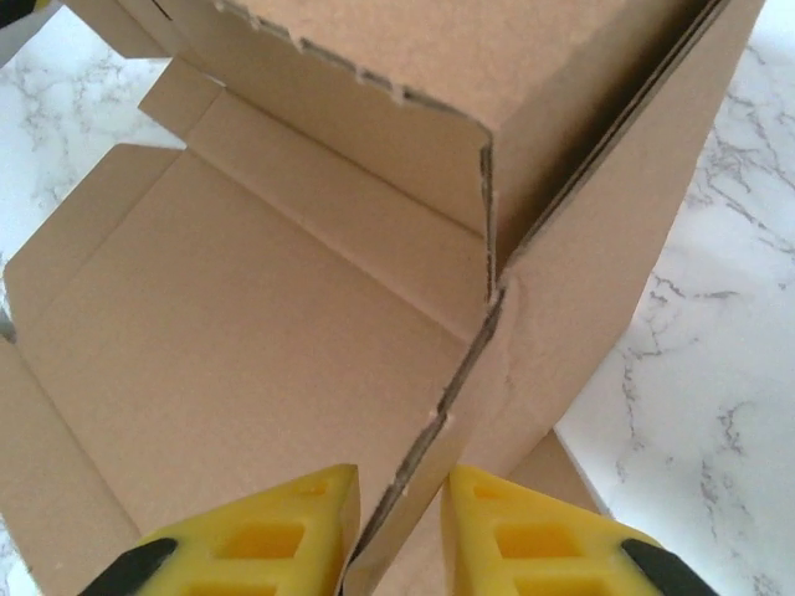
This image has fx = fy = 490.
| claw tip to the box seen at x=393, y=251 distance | 15 centimetres |
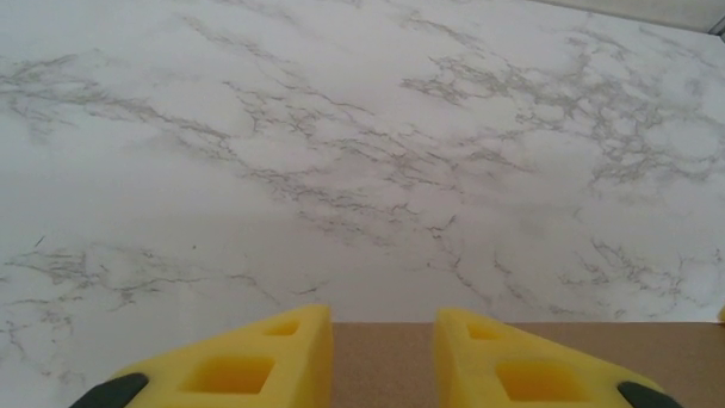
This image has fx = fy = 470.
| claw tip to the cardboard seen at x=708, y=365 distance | 12 centimetres |
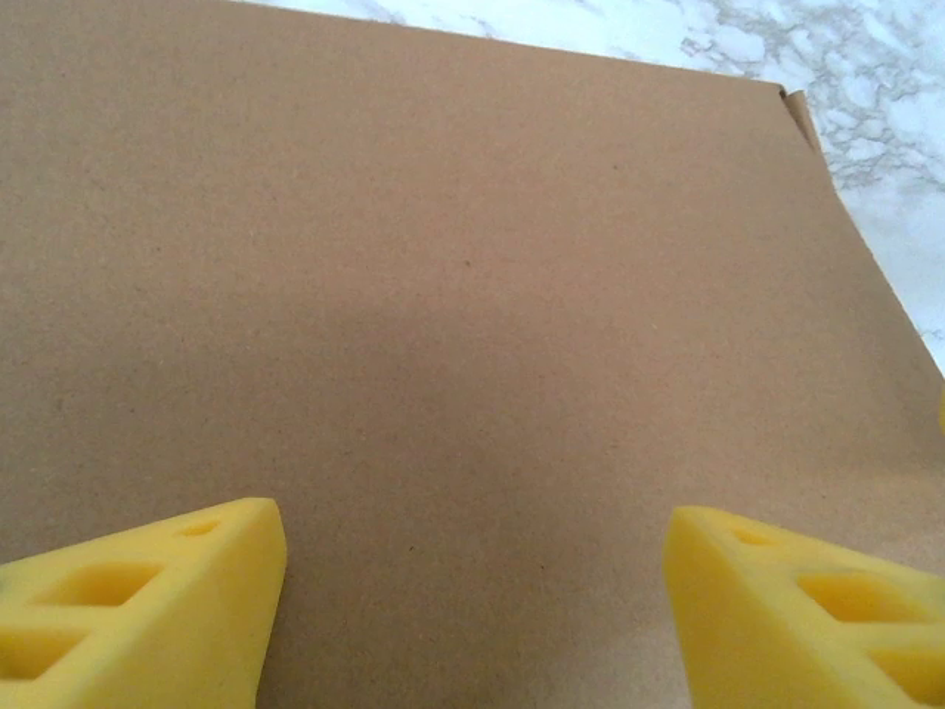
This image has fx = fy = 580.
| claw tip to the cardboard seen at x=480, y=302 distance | 5 centimetres |
